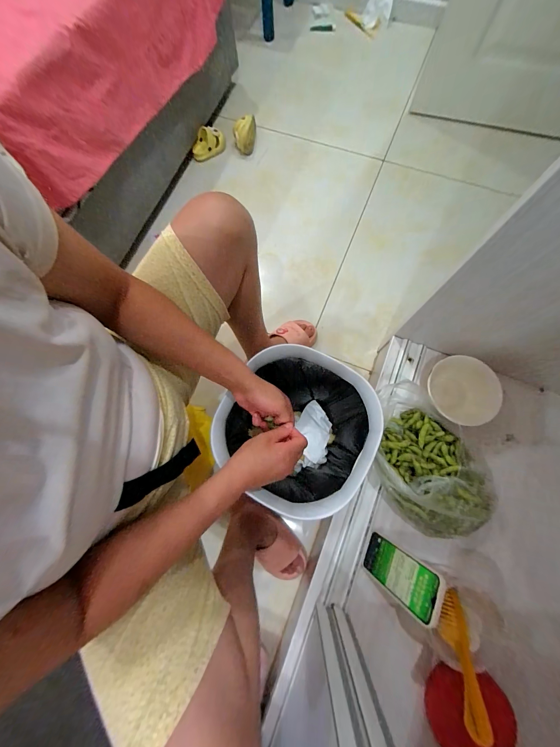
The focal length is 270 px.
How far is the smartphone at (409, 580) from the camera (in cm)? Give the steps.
Edge pixels: (369, 541), (441, 610)
Physical size across the view ≈ 18.0 cm
Size in the image = sqrt((441 - 369)^2 + (610 - 541)^2) = 100 px
Depth = focal length * physical size / size in the image = 270 * 18.0 / 100 = 48.6 cm
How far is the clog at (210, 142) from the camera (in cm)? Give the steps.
Edge pixels: (204, 126), (204, 162)
Physical size across the view ≈ 13.3 cm
Size in the image = 162 - 126 = 36 px
Depth = focal length * physical size / size in the image = 270 * 13.3 / 36 = 99.8 cm
